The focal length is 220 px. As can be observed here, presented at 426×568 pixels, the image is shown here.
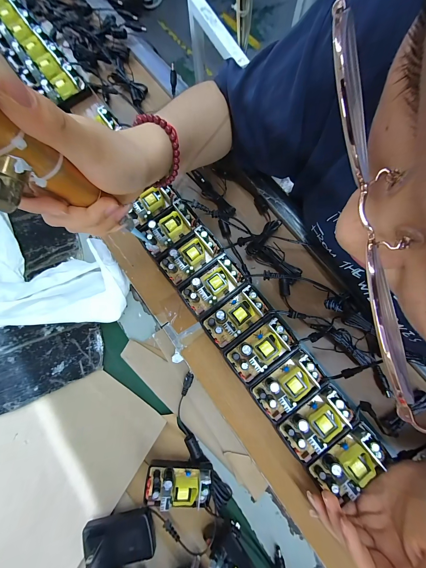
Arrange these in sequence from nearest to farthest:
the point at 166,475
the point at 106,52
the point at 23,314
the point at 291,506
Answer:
the point at 291,506 → the point at 166,475 → the point at 23,314 → the point at 106,52

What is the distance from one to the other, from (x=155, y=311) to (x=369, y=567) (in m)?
0.296

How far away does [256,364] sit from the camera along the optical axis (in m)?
0.242

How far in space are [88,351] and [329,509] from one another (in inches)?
13.14

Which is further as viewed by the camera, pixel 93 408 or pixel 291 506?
pixel 93 408

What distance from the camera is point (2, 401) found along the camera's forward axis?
0.311 meters

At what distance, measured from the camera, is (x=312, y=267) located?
339 millimetres

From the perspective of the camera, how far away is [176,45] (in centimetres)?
140.8

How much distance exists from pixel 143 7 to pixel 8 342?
7.502ft

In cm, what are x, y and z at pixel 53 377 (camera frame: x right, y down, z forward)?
(-23.2, 13.6, 31.7)

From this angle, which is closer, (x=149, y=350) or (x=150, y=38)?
(x=149, y=350)

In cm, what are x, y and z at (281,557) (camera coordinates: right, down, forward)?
(8.4, 33.3, 26.6)

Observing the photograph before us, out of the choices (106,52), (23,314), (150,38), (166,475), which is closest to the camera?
(166,475)

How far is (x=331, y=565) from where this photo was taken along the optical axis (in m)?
0.227

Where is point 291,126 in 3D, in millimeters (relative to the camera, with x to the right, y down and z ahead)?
(81, -163, 225)

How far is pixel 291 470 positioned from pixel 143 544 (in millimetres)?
199

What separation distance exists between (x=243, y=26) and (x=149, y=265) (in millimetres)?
501

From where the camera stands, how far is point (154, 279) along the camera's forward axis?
293 millimetres

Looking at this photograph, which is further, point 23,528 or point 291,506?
point 23,528

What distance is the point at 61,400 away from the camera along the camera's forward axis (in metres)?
0.313

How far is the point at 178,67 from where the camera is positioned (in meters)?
1.341

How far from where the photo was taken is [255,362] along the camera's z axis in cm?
24.1

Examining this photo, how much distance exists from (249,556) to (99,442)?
0.230 meters
